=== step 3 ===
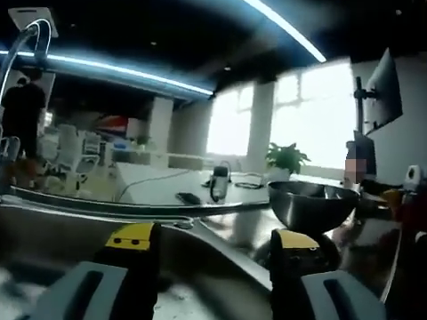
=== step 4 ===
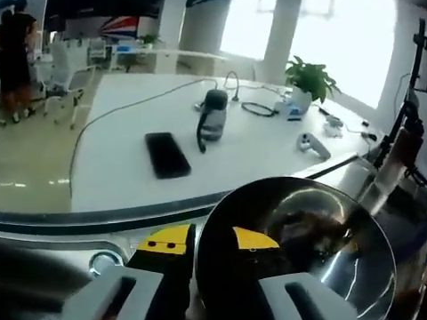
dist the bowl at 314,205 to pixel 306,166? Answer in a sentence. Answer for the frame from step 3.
distance from the bowl at 314,205 to pixel 306,166 is roughly 3.12 m
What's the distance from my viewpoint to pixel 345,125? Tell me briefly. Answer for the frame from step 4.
Measured from the camera, pixel 345,125 is 1.04 m away.
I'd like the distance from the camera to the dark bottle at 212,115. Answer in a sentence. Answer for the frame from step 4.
As far as I can tell, the dark bottle at 212,115 is 0.48 m from the camera.
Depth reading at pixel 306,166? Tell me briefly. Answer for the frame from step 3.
The distance from the camera to pixel 306,166 is 3.01 m.
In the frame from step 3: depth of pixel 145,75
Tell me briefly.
The camera is separated from pixel 145,75 by 3.97 m.
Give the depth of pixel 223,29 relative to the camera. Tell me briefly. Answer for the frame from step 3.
The scene depth at pixel 223,29 is 2.45 m.
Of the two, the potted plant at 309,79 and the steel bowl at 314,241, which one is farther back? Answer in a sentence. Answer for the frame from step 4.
Ranking the potted plant at 309,79 and the steel bowl at 314,241 by depth, the farther comes out as the potted plant.
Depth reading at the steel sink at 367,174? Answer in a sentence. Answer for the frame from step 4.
The steel sink at 367,174 lies at roughly 0.45 m from the camera.
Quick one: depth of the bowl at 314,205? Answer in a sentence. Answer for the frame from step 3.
The range from the camera to the bowl at 314,205 is 0.26 m.
